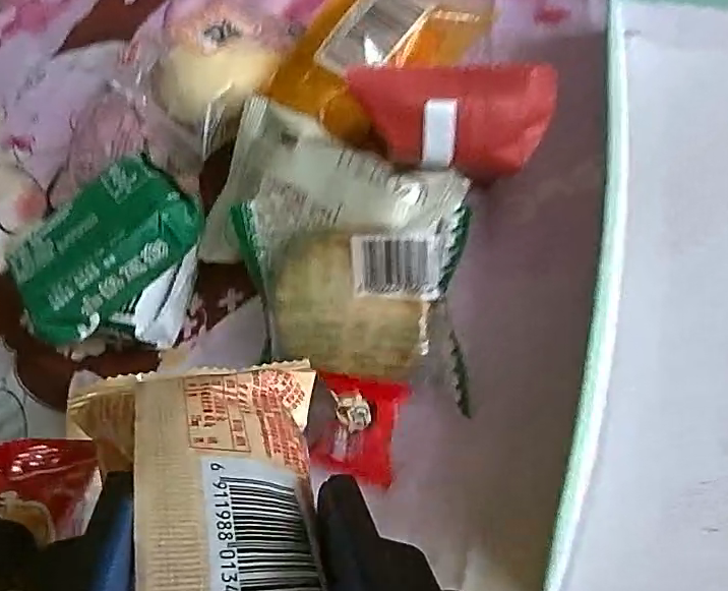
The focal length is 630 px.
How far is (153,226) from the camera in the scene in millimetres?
208

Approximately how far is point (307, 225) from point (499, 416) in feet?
0.287

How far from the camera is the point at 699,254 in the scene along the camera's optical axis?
7.40 inches

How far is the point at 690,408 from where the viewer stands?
0.168 m

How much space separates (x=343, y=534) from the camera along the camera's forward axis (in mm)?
98

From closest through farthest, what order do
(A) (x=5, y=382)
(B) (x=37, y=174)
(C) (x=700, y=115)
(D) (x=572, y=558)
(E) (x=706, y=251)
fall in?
(D) (x=572, y=558)
(E) (x=706, y=251)
(C) (x=700, y=115)
(A) (x=5, y=382)
(B) (x=37, y=174)

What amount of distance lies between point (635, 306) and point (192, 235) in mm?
155

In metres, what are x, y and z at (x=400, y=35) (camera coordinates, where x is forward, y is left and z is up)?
(0.220, -0.017, 0.097)

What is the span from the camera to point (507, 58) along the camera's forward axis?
0.252 metres

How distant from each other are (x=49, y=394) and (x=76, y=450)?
0.100 meters

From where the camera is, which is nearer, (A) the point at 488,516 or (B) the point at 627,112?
(A) the point at 488,516

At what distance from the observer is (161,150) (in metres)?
0.235

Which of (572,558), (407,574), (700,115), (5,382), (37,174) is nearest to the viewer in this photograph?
(407,574)

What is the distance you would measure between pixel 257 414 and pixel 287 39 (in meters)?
0.179

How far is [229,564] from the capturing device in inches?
3.92

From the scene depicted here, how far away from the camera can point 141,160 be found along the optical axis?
8.77 inches

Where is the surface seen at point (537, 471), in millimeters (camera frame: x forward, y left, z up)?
(176, -53, -50)

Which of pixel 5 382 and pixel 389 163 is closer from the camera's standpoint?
pixel 389 163

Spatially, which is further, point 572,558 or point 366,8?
point 366,8

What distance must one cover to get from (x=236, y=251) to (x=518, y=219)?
0.102 m

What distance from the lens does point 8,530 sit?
0.388 ft

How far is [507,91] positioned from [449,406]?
3.76 inches

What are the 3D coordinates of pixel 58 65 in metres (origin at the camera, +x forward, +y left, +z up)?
(0.350, 0.190, 0.153)
